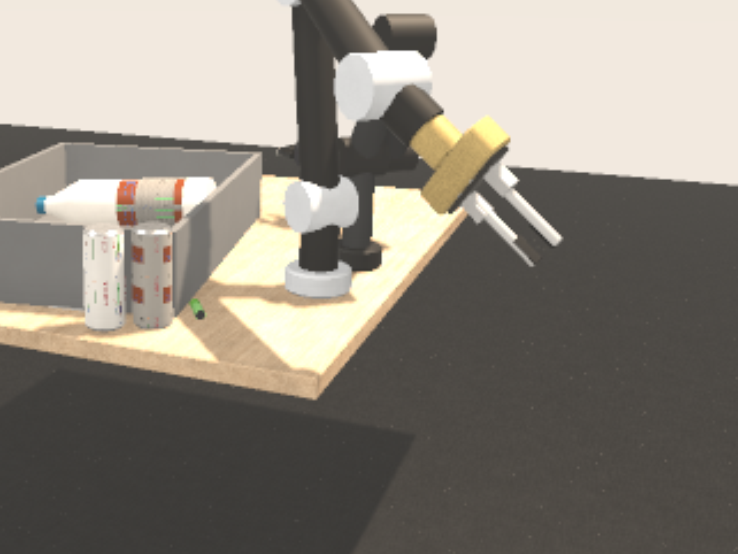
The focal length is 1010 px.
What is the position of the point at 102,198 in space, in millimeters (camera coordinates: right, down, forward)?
(-447, -132, 1660)

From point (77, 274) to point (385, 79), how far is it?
519 millimetres

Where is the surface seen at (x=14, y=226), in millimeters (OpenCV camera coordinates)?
(-482, -69, 1332)

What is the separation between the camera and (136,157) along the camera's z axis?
1897 millimetres

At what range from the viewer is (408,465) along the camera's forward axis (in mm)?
2324

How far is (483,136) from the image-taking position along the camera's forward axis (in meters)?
1.08

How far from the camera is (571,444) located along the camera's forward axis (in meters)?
2.48

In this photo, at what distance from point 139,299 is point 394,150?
1.786 feet

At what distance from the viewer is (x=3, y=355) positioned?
9.111 feet

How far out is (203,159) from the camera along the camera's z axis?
74.29 inches

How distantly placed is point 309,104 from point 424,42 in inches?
6.97

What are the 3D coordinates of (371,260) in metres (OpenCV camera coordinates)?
(0.002, -0.026, 1.594)

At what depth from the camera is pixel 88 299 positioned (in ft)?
4.17

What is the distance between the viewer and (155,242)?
126.3 cm

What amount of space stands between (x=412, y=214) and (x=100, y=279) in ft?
2.77

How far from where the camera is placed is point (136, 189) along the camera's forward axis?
1.66 meters
